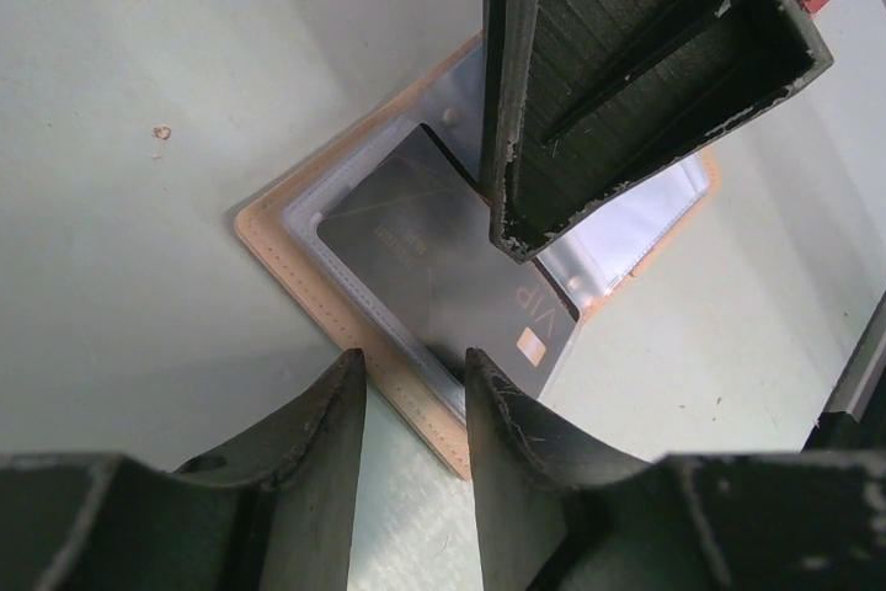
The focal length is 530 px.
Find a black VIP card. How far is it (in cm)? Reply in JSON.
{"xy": [404, 228], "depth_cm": 15.6}
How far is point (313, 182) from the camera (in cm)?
14.7
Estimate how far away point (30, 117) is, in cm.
12.6
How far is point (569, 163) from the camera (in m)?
0.130
